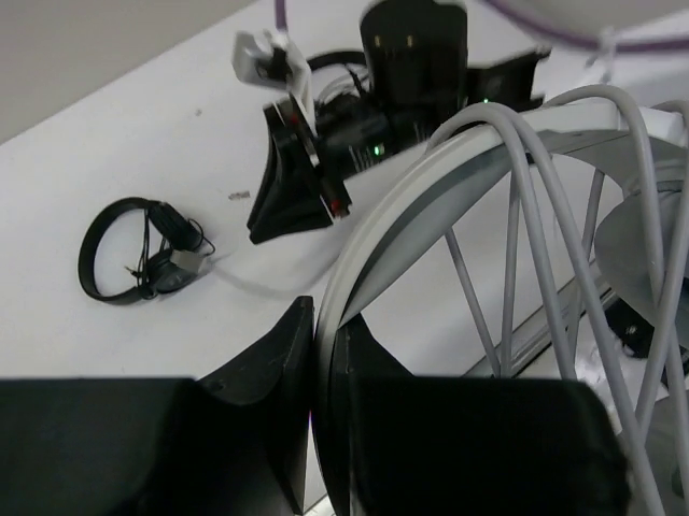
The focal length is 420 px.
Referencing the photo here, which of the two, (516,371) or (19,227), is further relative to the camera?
(19,227)

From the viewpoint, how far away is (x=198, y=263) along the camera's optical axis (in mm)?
547

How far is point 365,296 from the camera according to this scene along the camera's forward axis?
0.386 feet

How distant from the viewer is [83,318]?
1.817ft

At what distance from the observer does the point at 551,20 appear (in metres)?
0.739

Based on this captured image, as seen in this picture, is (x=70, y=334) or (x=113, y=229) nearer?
(x=70, y=334)

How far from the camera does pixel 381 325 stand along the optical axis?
0.549 metres

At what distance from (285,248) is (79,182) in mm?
332

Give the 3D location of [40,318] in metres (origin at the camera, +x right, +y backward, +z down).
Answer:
(-0.403, -0.554, 0.075)

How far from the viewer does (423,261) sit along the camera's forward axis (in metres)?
0.577

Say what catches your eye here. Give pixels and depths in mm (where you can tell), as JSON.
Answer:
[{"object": "headband", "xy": [90, 246], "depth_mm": 576}, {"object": "small black on-ear headphone", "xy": [140, 258]}]

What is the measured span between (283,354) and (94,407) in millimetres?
60

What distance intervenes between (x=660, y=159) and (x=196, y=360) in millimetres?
522

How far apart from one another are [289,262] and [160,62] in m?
0.421

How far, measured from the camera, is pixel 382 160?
0.362 meters

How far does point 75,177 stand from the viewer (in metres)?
0.626

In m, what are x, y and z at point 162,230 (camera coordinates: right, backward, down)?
(-0.230, -0.531, -0.040)
